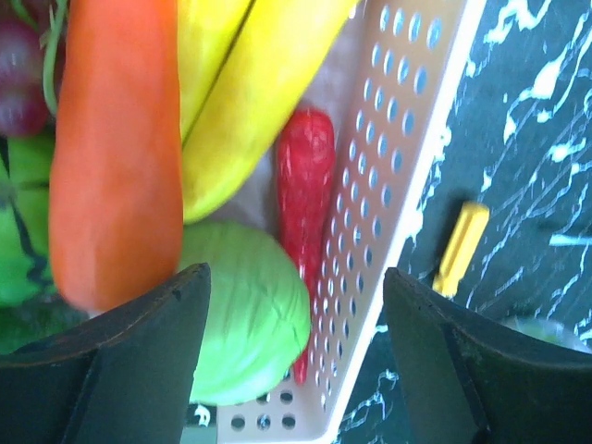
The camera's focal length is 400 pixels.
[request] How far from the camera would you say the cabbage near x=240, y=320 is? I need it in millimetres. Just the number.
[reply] 176
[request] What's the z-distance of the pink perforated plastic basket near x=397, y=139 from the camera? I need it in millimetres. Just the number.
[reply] 150
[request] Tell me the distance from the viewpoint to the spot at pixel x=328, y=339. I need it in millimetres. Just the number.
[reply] 221
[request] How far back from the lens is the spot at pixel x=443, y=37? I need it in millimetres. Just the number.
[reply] 123
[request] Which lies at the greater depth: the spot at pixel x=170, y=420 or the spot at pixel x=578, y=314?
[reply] spot at pixel x=578, y=314
